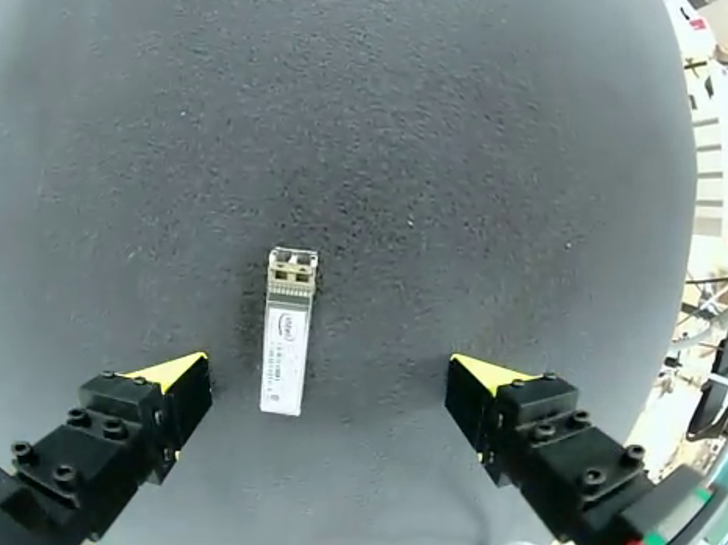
Question: What's the camera depth reading for the optical module at [288, 273]? Give it in inches.
Answer: roughly 3.6 in

Question: Give me the range from the camera to the label at [285, 357]. Give it in inches.
Answer: roughly 3.7 in

Question: To grasp the label at [285, 357], what opening width is needed? Give it in inches.
Answer: roughly 0.5 in

